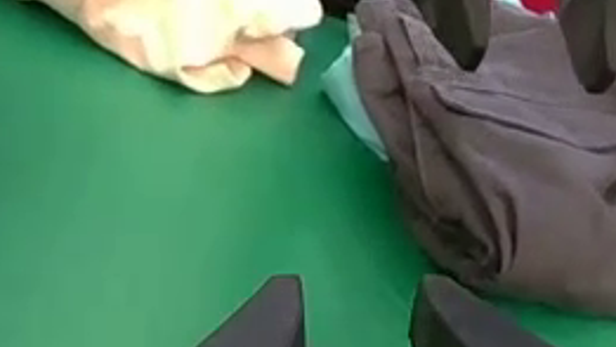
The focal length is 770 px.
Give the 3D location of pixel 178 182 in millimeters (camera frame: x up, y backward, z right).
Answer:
(-5, -423, -73)

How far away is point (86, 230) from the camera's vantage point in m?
0.370

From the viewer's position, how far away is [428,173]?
41.5 centimetres

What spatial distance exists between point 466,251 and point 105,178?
0.194 meters

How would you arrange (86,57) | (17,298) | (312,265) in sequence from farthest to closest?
(86,57)
(312,265)
(17,298)

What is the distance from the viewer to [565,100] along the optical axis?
49.4 centimetres

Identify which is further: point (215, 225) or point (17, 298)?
point (215, 225)

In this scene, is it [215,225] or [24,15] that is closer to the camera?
[215,225]

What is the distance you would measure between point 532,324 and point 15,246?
0.266 meters

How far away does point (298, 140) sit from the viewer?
0.494 m

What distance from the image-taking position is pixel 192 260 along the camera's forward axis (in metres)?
0.375

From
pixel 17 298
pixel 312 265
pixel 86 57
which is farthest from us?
pixel 86 57

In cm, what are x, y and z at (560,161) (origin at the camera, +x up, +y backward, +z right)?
(0.6, -41.6, 13.4)

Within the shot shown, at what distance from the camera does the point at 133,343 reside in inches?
12.72

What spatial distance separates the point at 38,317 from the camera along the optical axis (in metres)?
0.319

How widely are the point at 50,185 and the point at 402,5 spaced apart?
0.284 m

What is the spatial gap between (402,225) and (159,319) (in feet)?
0.553

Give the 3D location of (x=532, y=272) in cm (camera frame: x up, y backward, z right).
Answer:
(-4.9, -38.8, 11.1)

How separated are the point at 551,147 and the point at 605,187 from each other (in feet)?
0.139

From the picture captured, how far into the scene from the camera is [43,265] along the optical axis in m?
0.344

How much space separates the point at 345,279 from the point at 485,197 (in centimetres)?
8.2

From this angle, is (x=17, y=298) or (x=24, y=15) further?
(x=24, y=15)

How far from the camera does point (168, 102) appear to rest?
48.7 centimetres
